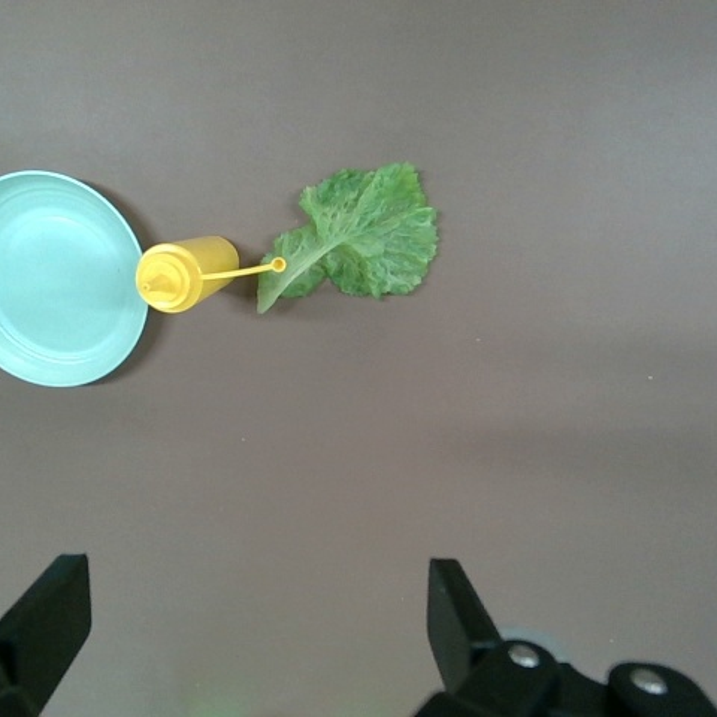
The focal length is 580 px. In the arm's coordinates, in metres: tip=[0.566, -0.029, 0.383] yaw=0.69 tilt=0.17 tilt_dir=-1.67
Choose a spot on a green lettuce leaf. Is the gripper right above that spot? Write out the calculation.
Green lettuce leaf: at (369, 238)
Going straight down, the gripper lands at: (336, 329)
Error right in the image ~ 0.029 m
Error up in the image ~ 0.082 m
Image right, in the arm's axes = (cos(yaw), sin(yaw)) = (cos(0.69), sin(0.69)) = (0.771, 0.637)
Image up, in the arm's axes = (-sin(yaw), cos(yaw)) = (-0.637, 0.771)
Move = error right * image right + error up * image up = 0.029 * (0.771, 0.637) + 0.082 * (-0.637, 0.771) = (-0.030, 0.082) m
Target = tip + move = (0.566, -0.029) + (-0.030, 0.082) = (0.536, 0.053) m
Distance to move = sqrt((-0.030)**2 + 0.082**2) = 0.087 m
Lined up (within 0.02 m)? 0.087 >= 0.02, so no
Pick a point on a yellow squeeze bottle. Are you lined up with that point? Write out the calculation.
Yellow squeeze bottle: at (181, 272)
Going straight down, the gripper lands at: (336, 329)
Error right in the image ~ -0.096 m
Error up in the image ~ 0.065 m
Image right, in the arm's axes = (cos(yaw), sin(yaw)) = (cos(0.69), sin(0.69)) = (0.771, 0.637)
Image up, in the arm's axes = (-sin(yaw), cos(yaw)) = (-0.637, 0.771)
Move = error right * image right + error up * image up = -0.096 * (0.771, 0.637) + 0.065 * (-0.637, 0.771) = (-0.115, -0.011) m
Target = tip + move = (0.566, -0.029) + (-0.115, -0.011) = (0.451, -0.040) m
Distance to move = sqrt((-0.115)**2 + (-0.011)**2) = 0.116 m
Lined up (within 0.02 m)? 0.116 >= 0.02, so no
